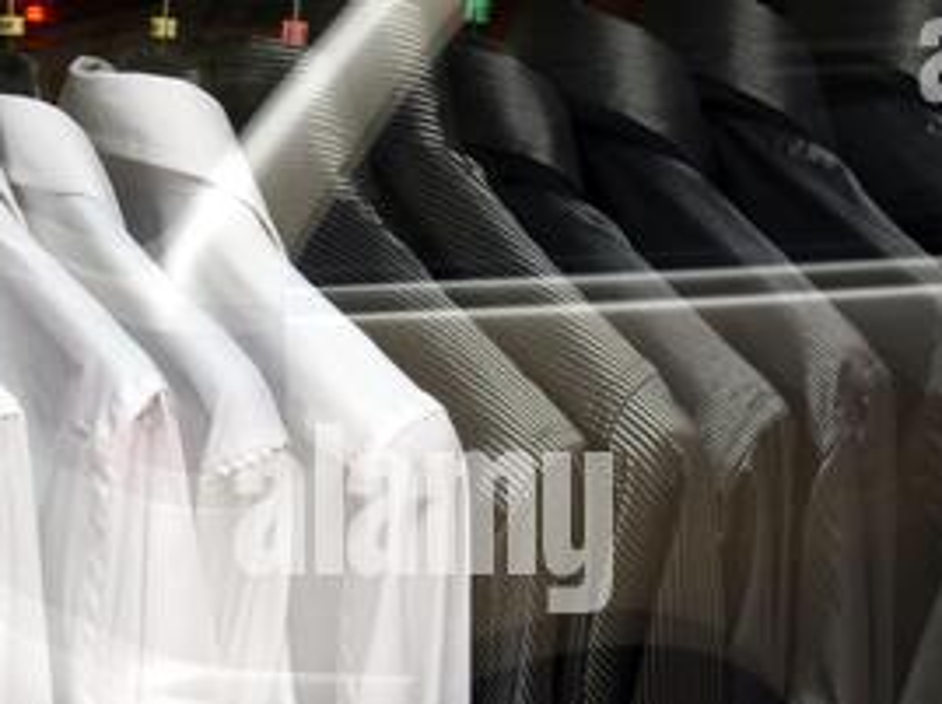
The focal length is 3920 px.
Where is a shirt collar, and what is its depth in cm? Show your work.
Location: (162, 131)
Edge pixels: (68, 71), (278, 236)
Apparent size = sqrt((278 - 68)^2 + (236 - 71)^2) = 267 px
Actual size ≈ 18.1 cm
Depth = focal length * actual size / apparent size = 3920 * 18.1 / 267 = 265.7 cm
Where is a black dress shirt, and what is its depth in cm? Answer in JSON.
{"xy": [730, 460], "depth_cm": 258.2}
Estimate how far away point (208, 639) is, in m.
2.60
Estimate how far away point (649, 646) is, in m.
2.60
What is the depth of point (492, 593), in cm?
261.7
